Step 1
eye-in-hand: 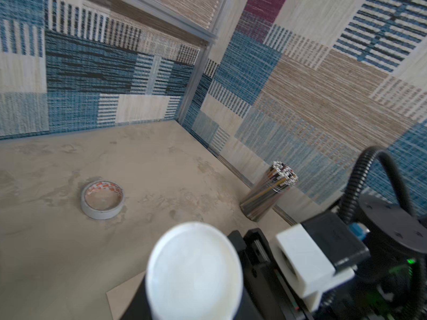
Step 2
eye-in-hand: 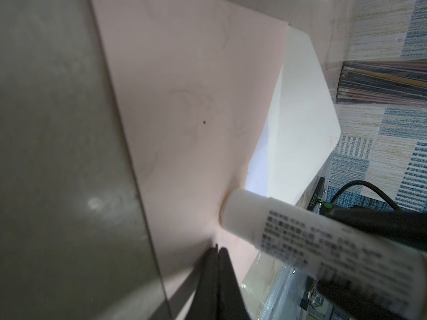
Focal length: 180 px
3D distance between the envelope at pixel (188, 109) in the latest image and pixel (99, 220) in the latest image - 40 millimetres
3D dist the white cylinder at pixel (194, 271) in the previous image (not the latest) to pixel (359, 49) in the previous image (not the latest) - 717 millimetres
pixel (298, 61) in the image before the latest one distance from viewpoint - 625 millimetres
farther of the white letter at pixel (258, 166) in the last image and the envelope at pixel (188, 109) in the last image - The white letter
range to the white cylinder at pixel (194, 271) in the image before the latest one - 57 millimetres
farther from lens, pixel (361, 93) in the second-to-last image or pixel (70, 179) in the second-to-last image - Pixel (361, 93) in the second-to-last image
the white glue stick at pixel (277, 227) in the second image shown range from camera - 81 millimetres
